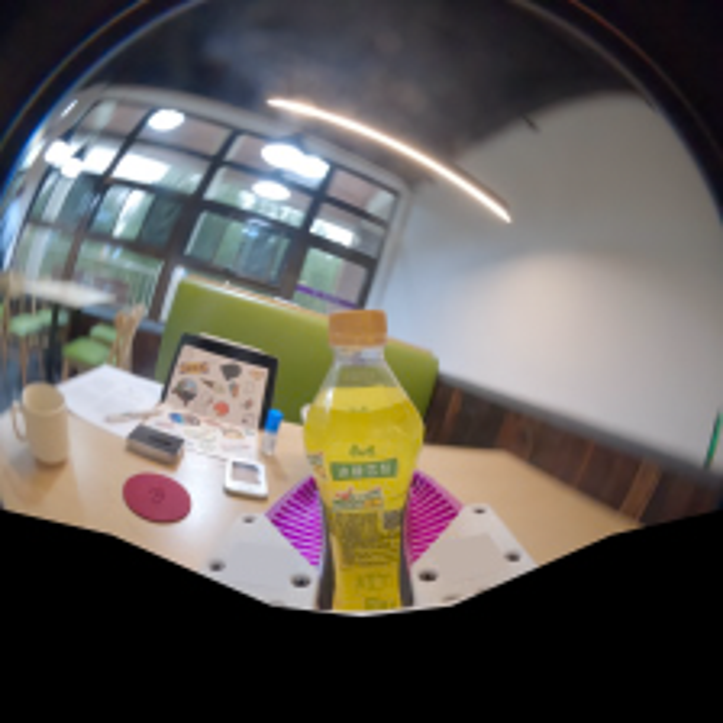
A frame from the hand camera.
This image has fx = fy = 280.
From this vantage point, how far off is the table seen at (x=534, y=492)?

It's 600 millimetres away.

Say the depth of the spot at (x=479, y=185).

That's 1011 millimetres.

How far away from the viewer does the spot at (x=427, y=140) sit?

2334 millimetres.

For this image, determine the depth of the spot at (x=272, y=369).

Looks like 632 millimetres.

Is the spot at (x=537, y=230) nearer to the point the photo was taken from than the spot at (x=166, y=198)? True or false?

True.

Along the camera's viewing axis, how much farther is the spot at (x=508, y=188) than the spot at (x=208, y=337)?

The spot at (x=508, y=188) is farther by 934 millimetres.

Give the 3D distance separating the table seen at (x=534, y=492) and the spot at (x=508, y=188).

Roughly 1930 millimetres in a straight line.

